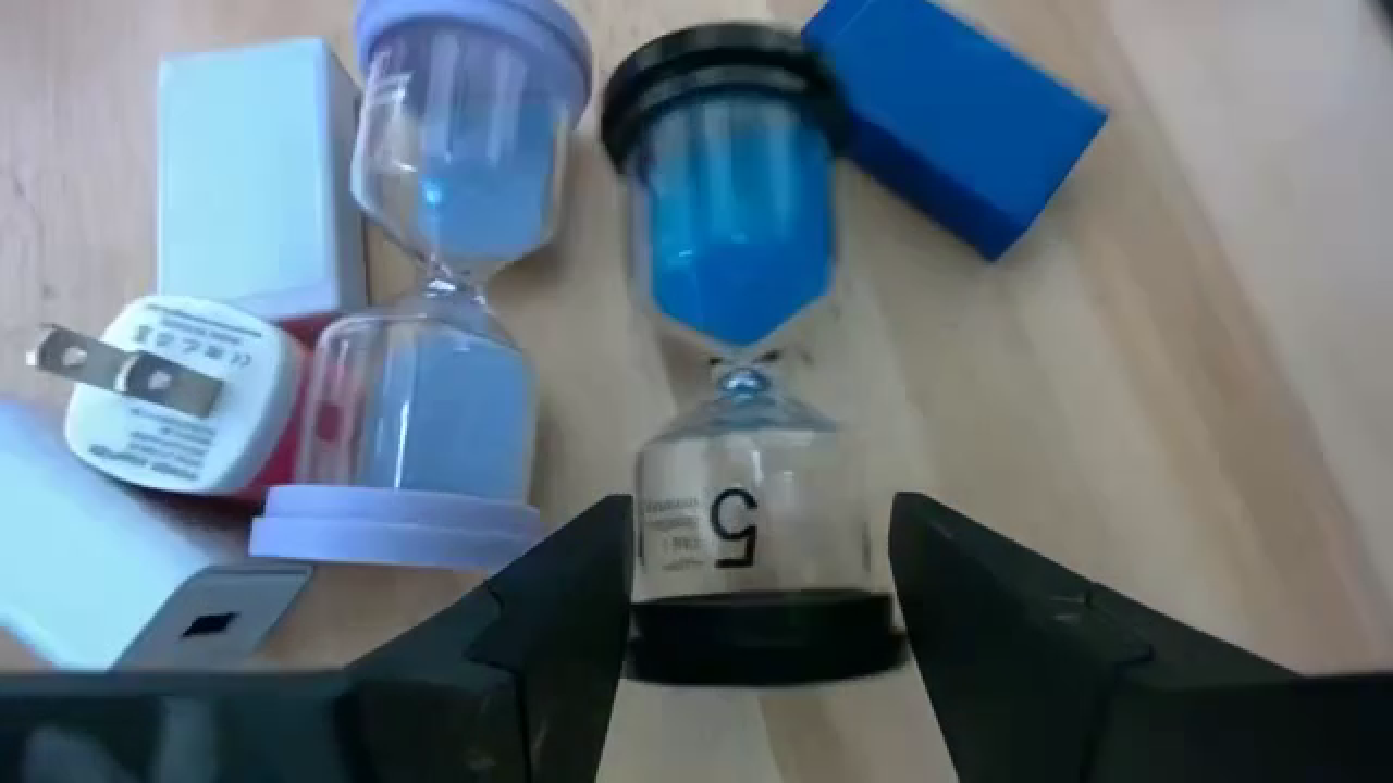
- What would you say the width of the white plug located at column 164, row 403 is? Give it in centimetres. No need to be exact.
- 3 centimetres
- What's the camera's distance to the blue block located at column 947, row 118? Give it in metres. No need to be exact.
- 0.14 metres
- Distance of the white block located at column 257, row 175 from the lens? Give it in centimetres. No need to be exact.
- 13 centimetres
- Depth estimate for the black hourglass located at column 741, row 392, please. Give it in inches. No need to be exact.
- 4 inches
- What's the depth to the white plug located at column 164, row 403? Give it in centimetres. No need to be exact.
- 10 centimetres
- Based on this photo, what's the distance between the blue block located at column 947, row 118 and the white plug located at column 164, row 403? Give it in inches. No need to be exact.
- 6 inches
